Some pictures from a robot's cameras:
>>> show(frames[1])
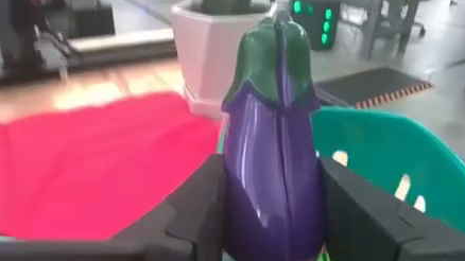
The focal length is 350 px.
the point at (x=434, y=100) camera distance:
2.64 meters
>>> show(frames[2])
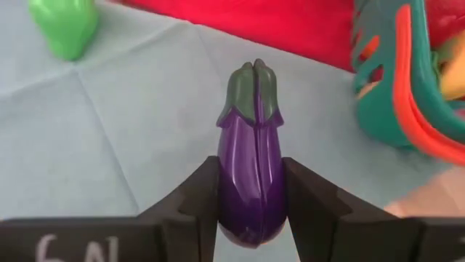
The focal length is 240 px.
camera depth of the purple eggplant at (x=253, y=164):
0.09 meters
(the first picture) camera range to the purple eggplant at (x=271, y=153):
0.09 meters
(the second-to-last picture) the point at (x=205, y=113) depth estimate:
0.46 meters
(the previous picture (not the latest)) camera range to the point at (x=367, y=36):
3.48 meters
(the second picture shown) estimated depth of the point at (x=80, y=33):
0.20 meters
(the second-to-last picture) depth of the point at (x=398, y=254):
0.06 meters
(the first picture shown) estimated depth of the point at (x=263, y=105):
0.10 meters
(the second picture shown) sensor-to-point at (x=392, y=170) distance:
0.21 meters
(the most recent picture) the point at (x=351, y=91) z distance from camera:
0.23 meters
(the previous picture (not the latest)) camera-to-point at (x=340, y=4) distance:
3.47 meters
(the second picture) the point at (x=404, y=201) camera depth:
0.21 meters
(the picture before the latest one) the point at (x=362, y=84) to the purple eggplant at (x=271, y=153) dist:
3.03 meters
